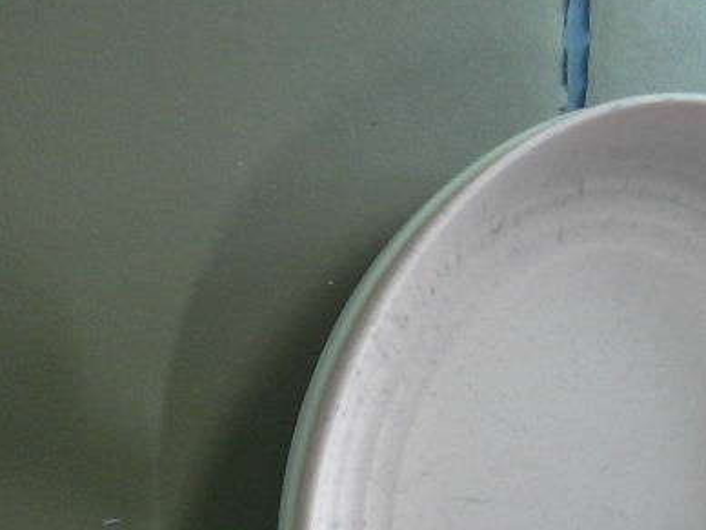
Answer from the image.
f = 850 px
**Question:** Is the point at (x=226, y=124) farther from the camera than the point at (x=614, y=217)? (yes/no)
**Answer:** No.

